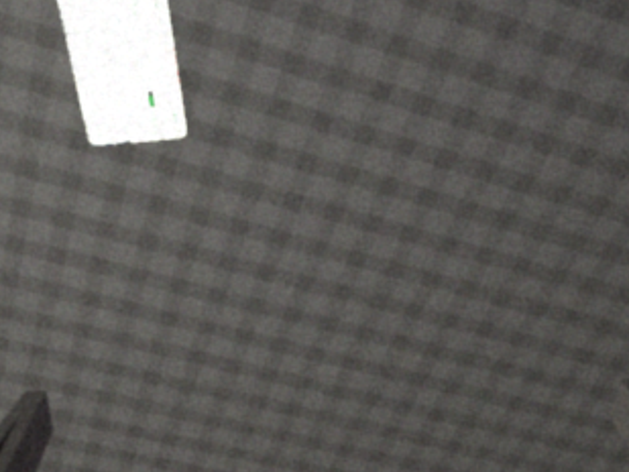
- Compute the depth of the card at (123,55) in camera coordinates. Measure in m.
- I'd estimate 0.315 m.
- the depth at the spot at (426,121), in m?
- That's 0.350 m.
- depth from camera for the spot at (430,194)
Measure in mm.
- It's 370 mm away.
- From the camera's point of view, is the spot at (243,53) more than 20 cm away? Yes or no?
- yes
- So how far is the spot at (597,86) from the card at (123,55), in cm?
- I get 25.9 cm.
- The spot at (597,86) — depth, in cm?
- Around 35.1 cm.
